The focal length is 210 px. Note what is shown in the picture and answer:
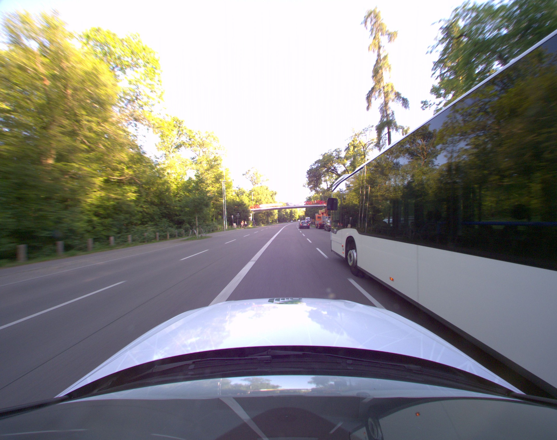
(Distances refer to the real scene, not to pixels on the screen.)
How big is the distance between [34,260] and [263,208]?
55.1 meters

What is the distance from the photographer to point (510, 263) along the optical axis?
1688 millimetres

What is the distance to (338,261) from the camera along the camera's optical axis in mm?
7483

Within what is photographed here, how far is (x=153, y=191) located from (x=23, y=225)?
12773 millimetres

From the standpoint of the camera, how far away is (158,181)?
67.5 feet

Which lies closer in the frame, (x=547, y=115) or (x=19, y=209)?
(x=547, y=115)

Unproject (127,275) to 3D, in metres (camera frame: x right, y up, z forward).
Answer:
(-4.56, -1.64, 6.13)

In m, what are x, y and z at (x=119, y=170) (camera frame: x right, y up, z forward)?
(-12.94, 3.76, 16.59)

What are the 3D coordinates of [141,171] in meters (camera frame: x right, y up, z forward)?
(-12.53, 4.13, 18.55)

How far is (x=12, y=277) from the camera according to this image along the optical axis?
6387mm

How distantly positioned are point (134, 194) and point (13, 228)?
7.41 metres

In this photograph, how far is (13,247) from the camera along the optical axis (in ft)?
30.3

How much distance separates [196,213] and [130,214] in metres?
5.06

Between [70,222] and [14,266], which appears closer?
[14,266]

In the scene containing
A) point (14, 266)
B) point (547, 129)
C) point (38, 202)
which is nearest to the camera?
point (547, 129)

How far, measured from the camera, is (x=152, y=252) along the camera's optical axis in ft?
36.1

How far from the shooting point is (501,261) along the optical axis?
1.76m

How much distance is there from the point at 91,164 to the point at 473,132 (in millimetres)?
18107

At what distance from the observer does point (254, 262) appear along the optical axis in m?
7.72

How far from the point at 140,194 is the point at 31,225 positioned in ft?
36.2

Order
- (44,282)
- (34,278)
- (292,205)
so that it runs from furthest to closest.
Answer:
(292,205)
(34,278)
(44,282)

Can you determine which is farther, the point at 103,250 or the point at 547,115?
the point at 103,250

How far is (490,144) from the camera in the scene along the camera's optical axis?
3.33 m
